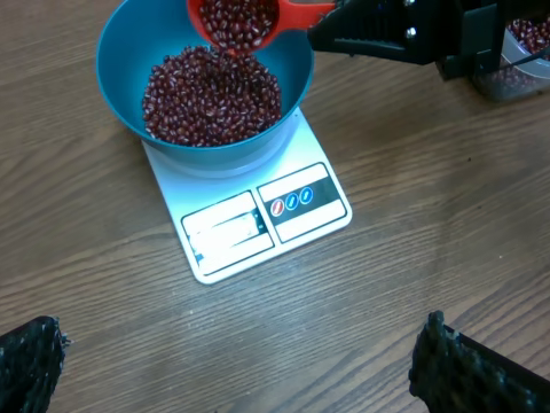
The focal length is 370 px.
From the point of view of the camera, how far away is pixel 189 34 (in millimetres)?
343

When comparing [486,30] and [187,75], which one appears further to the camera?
[187,75]

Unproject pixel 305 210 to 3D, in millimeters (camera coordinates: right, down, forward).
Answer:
(26, 4, 337)

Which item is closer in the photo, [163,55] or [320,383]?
[320,383]

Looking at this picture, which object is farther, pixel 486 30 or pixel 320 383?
pixel 320 383

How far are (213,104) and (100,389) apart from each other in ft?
0.841

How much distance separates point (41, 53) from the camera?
38.6 centimetres

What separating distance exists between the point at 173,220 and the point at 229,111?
0.107 metres

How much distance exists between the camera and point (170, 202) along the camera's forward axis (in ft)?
1.057

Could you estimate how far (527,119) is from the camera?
16.26 inches

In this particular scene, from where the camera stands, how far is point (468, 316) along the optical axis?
13.33 inches

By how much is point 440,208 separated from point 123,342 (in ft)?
1.030

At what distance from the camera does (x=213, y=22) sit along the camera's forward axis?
0.257 m

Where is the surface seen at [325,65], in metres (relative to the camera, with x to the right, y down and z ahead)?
(0.055, -0.154, 0.413)

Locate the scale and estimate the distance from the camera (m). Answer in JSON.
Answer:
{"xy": [266, 218], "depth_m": 0.330}

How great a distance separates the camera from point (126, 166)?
35.2 cm

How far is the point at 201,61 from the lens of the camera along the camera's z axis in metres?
0.343

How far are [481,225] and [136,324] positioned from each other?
329mm
